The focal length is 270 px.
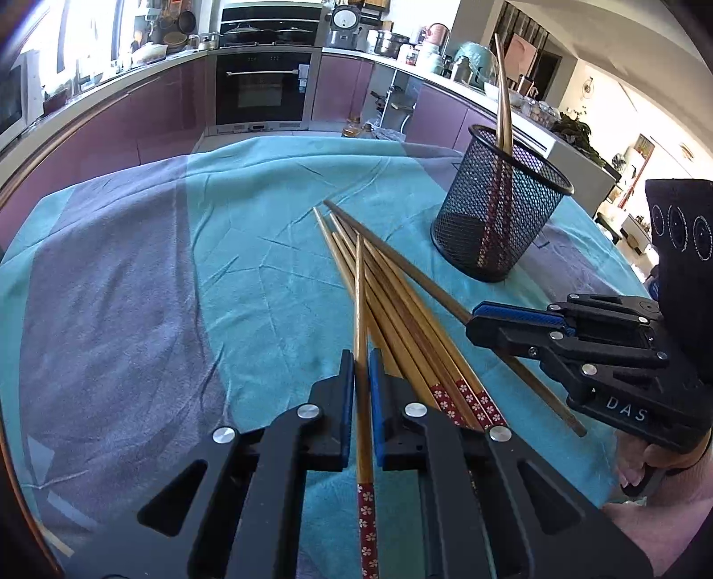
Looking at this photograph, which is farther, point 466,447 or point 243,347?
point 243,347

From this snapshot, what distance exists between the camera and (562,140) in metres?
0.613

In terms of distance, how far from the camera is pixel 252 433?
6.6cm

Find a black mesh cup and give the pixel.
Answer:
(499, 214)

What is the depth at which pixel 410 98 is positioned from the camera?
1260 millimetres

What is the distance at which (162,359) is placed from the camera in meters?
0.105

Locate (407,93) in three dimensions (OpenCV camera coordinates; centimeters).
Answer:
(27.7, -109.9, 126.0)

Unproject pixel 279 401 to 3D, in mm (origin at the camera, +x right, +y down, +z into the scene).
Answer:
(-34, 50, 109)

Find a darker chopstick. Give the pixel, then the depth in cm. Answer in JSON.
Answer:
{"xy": [401, 263], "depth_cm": 16.2}

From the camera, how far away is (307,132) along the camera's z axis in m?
1.984

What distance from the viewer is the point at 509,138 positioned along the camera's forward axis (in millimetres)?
156

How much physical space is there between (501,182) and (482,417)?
128 mm

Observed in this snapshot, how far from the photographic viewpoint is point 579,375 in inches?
2.88

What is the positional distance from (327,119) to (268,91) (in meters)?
0.559

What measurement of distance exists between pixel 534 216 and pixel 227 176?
228 mm

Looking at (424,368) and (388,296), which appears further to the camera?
(388,296)

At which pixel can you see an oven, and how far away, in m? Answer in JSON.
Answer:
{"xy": [263, 89], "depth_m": 1.599}

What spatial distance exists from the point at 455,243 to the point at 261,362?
14.6 cm

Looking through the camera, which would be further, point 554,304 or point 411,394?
point 554,304

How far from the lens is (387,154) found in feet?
0.912
